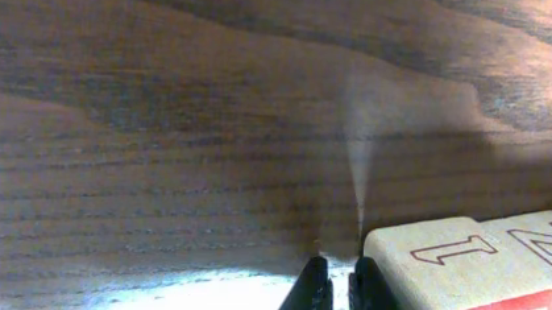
Which is farther out, the point at column 438, row 176 or the point at column 243, row 19?
the point at column 438, row 176
What is the depth value of the cube at column 452, row 269?
82 millimeters
Which one is closer up, the point at column 282, row 81 or the point at column 526, row 186?
the point at column 282, row 81
Range to the point at column 264, row 222?
94 millimeters
Please compute the straight-line distance between the cube at column 452, row 269 and the point at column 282, row 81.
50 millimeters
From the camera, how far is the point at column 179, row 289?
95 millimeters
Report the depth value at the point at column 476, row 294.
75 millimeters
